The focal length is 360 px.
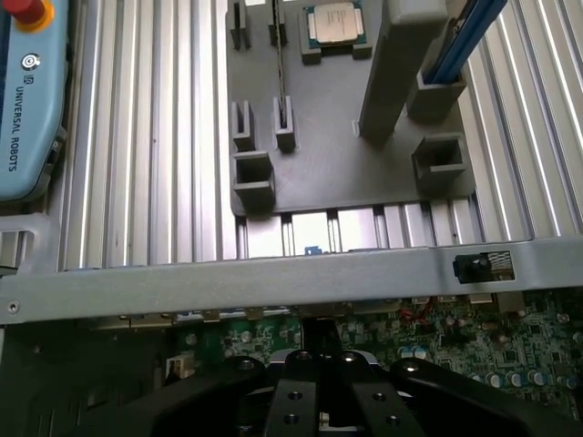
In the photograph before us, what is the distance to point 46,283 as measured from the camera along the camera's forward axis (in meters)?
0.128

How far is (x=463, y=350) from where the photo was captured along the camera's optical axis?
25.2 cm

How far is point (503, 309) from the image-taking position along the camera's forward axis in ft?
0.754

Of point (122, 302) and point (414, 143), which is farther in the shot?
point (414, 143)

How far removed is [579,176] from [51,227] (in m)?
0.386

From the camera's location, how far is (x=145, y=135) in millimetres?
333

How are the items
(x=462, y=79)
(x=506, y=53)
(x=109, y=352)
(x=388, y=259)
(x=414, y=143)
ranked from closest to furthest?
1. (x=388, y=259)
2. (x=109, y=352)
3. (x=462, y=79)
4. (x=414, y=143)
5. (x=506, y=53)

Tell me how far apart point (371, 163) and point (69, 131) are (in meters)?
0.284

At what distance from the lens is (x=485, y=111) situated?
32.2cm

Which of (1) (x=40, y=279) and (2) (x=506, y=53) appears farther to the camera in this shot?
(2) (x=506, y=53)

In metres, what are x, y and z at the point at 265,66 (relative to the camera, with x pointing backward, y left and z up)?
(-0.335, 0.024, 0.146)

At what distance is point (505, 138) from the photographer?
0.315 metres

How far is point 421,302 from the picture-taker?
9.83 inches

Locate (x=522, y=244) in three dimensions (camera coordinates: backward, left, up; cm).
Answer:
(-12.2, -7.9, -0.7)

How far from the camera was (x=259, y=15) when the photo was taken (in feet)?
1.142

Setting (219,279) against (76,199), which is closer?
(219,279)

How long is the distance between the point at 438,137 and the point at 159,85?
26.0 centimetres

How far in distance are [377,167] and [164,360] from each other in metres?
0.228

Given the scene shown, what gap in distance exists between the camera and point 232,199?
0.309 m

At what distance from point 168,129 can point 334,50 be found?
6.79 inches

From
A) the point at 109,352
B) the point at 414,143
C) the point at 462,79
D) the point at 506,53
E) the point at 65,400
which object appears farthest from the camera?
the point at 506,53

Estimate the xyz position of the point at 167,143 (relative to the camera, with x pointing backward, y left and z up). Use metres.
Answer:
(-0.330, 0.114, 0.073)

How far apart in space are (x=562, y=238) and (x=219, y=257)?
0.239 m
